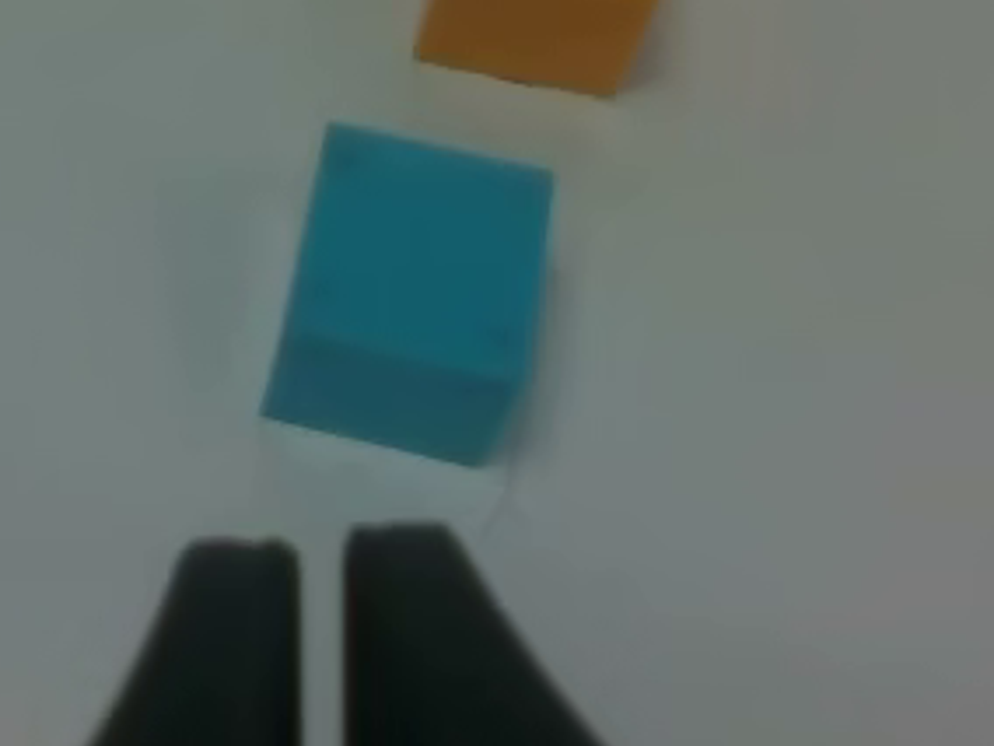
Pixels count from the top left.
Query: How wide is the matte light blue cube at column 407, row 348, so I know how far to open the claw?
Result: 4.0 centimetres wide.
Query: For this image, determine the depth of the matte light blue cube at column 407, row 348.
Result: Maybe 34.3 centimetres.
